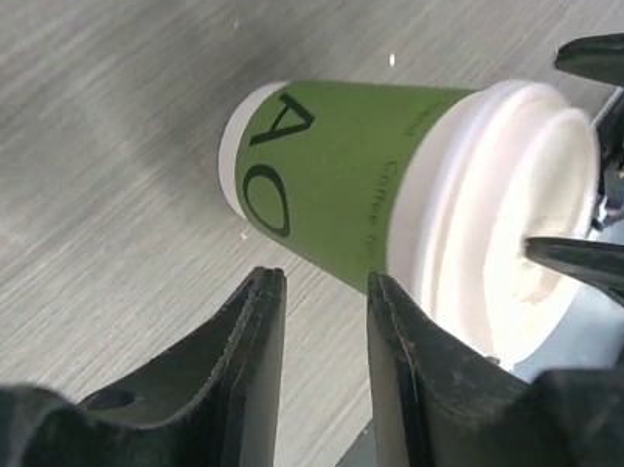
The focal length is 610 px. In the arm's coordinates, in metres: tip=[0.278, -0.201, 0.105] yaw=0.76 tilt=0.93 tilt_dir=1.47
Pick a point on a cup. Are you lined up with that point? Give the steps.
Cup: at (422, 186)
Spot straight below the gripper: (128, 196)
Gap right in the picture ≈ 0.028 m
Gap up in the picture ≈ 0.020 m
Picture right, in the arm's axes = (cos(yaw), sin(yaw)) = (cos(0.76), sin(0.76)) = (0.725, 0.689)
Picture up, in the arm's axes = (-sin(yaw), cos(yaw)) = (-0.689, 0.725)
Move = gap right × picture right + gap up × picture up = 0.028 × (0.725, 0.689) + 0.020 × (-0.689, 0.725) = (0.007, 0.034) m
Target = tip + move = (0.278, -0.201) + (0.007, 0.034) = (0.285, -0.167) m
Distance to move = √(0.007² + 0.034²) = 0.035 m
Lined up (within 0.02 m)? 0.035 ≥ 0.02, so no
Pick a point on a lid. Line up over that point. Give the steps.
Lid: at (526, 163)
Spot straight below the gripper: (128, 196)
Gap right in the picture ≈ 0.050 m
Gap up in the picture ≈ 0.026 m
Picture right, in the arm's axes = (cos(yaw), sin(yaw)) = (cos(0.76), sin(0.76)) = (0.725, 0.689)
Picture up, in the arm's axes = (-sin(yaw), cos(yaw)) = (-0.689, 0.725)
Move = gap right × picture right + gap up × picture up = 0.050 × (0.725, 0.689) + 0.026 × (-0.689, 0.725) = (0.018, 0.053) m
Target = tip + move = (0.278, -0.201) + (0.018, 0.053) = (0.296, -0.148) m
Distance to move = √(0.018² + 0.053²) = 0.056 m
Lined up to begin with (within 0.02 m)? 0.056 ≥ 0.02, so no
